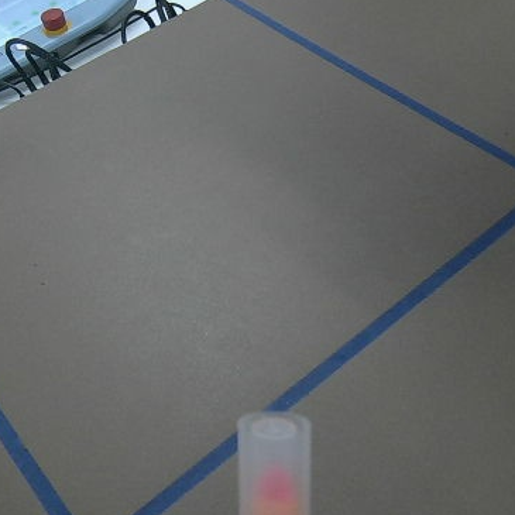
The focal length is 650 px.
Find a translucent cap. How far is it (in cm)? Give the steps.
Pixel: (275, 439)
Endpoints: (240, 512), (309, 512)
Apparent span = 309 − 240 = 69 px
True span ≈ 1.7 cm
Distance from the camera = focal length × true span / apparent span = 650 × 1.7 / 69 = 16.0 cm
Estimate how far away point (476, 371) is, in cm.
39.0
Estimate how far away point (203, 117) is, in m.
0.565
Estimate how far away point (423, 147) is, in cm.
51.1
